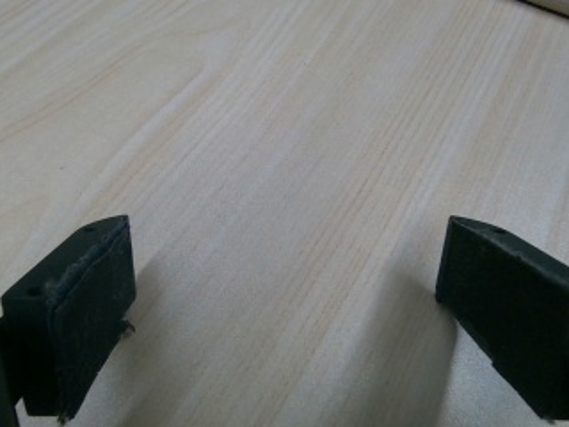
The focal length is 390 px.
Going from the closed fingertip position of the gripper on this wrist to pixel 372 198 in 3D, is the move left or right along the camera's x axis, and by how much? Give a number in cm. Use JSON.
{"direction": "right", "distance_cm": 2.7}

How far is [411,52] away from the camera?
0.502 feet

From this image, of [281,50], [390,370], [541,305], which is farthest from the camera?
[281,50]

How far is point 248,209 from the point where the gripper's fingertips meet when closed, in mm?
14

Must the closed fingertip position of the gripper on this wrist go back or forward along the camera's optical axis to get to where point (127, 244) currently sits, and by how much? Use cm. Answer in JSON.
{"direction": "back", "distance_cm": 3.2}

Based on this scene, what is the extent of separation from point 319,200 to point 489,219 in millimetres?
51

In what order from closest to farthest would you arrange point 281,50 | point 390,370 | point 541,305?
point 541,305
point 390,370
point 281,50

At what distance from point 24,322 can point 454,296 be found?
0.286 feet

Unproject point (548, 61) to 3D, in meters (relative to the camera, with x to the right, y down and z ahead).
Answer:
(0.100, -0.058, 0.155)

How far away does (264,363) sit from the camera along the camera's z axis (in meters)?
0.096

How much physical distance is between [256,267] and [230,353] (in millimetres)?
24

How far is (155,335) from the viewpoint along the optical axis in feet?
0.318

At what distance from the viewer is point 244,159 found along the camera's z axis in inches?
4.90

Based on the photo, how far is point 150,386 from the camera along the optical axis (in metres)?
0.091

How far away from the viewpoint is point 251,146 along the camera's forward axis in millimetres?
127

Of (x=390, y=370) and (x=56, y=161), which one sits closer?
(x=390, y=370)

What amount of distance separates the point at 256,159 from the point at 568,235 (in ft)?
0.313

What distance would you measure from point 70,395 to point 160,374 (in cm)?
3.3

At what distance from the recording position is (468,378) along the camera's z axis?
0.324ft

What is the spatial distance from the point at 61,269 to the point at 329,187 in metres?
0.080

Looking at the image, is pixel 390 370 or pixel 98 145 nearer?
pixel 390 370

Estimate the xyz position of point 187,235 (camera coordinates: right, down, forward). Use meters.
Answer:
(-0.028, 0.006, 0.110)

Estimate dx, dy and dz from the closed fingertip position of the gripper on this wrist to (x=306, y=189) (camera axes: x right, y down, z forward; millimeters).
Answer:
(7, -15, 7)

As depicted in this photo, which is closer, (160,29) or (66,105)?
(66,105)

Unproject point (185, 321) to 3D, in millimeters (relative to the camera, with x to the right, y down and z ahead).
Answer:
(-26, 28, 99)

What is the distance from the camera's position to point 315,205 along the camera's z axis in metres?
0.118

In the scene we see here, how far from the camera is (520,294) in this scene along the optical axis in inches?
2.88
